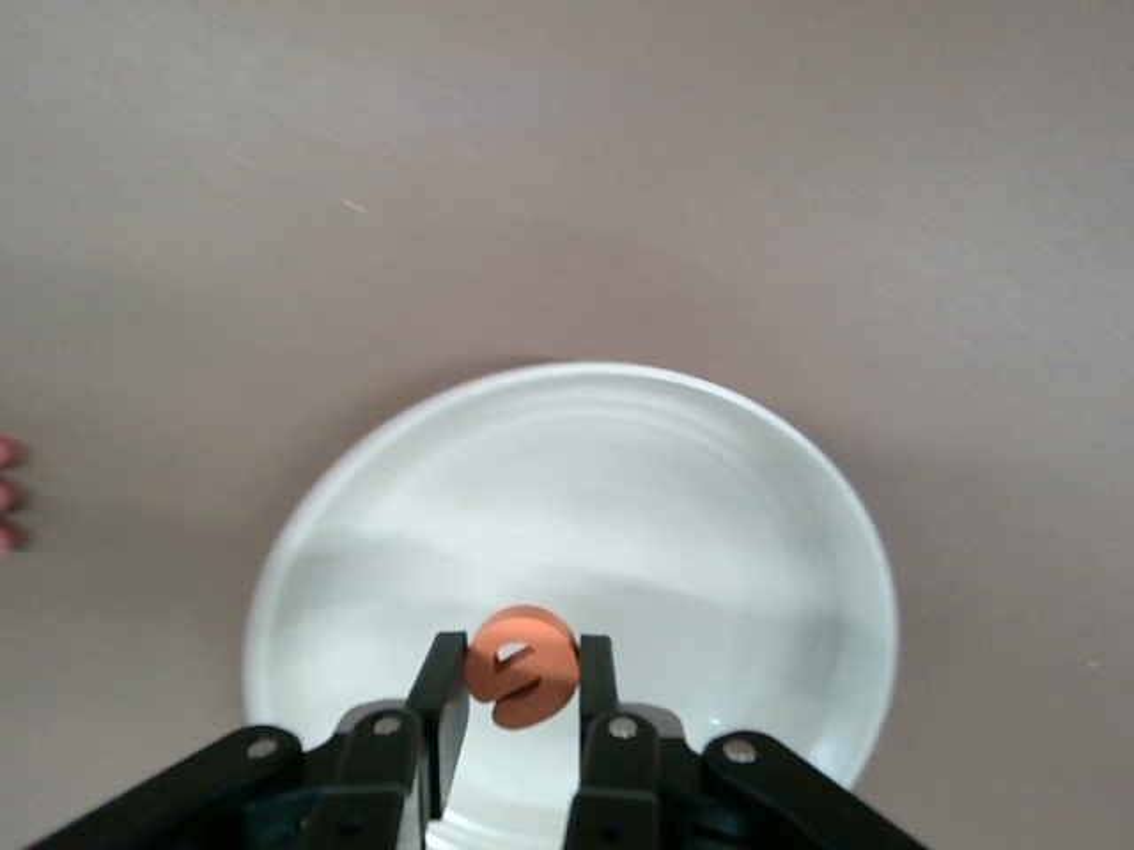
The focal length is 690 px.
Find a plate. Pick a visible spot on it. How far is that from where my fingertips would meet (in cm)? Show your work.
Where the fingertips would meet: pixel (526, 677), depth ≈ 16.4 cm
Plate: pixel (631, 500), depth ≈ 21.9 cm
Ahead = object depth - fingertip depth = 21.9 - 16.4 = 5.5 cm
Right of the fingertips ≈ 3.0 cm
Down from the fingertips ≈ -3.7 cm
Straight-line distance = √(ahead² + right² + down²) = √(5.5² + 3.0² + (-3.7)²) = 7.3 cm
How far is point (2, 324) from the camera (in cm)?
19.8
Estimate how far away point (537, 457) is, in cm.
21.2
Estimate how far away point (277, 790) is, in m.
0.104
